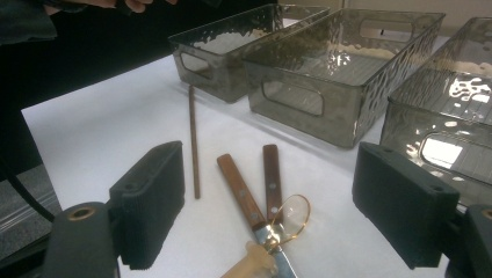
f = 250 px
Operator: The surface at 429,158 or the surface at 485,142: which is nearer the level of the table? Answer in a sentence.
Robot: It's the surface at 429,158.
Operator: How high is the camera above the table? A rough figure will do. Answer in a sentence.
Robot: The camera is at 0.19 m.
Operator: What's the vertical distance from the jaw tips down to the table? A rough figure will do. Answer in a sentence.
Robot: The tips are 0.11 m up.
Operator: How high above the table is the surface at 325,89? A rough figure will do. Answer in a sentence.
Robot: Its height is 0.07 m.
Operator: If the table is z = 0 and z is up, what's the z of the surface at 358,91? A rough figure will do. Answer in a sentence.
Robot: It's 0.07 m up.
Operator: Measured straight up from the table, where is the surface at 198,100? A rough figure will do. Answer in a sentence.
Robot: It's 0.00 m up.
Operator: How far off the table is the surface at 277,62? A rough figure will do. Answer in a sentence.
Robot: Its height is 0.05 m.
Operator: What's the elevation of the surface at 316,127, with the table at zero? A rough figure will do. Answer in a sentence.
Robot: Its height is 0.02 m.
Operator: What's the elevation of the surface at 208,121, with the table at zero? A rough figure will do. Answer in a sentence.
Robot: Its height is 0.00 m.
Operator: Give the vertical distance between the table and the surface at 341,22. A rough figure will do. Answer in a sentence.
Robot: It's 0.06 m up.
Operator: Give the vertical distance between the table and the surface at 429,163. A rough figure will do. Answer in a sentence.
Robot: It's 0.03 m up.
